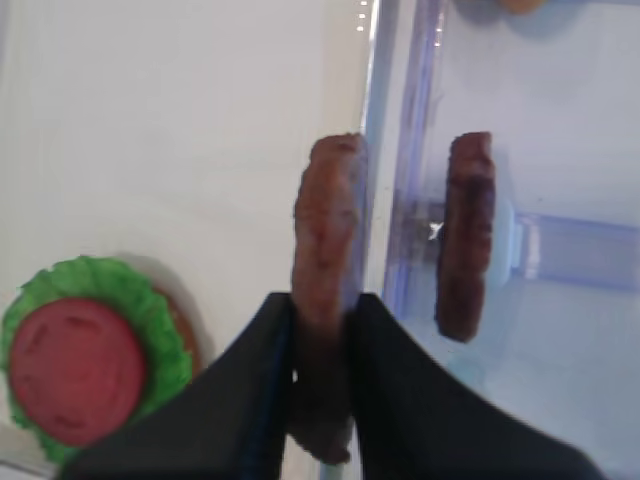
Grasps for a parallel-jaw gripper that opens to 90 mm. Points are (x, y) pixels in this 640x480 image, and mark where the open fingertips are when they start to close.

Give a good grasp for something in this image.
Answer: [[411, 229], [513, 237]]

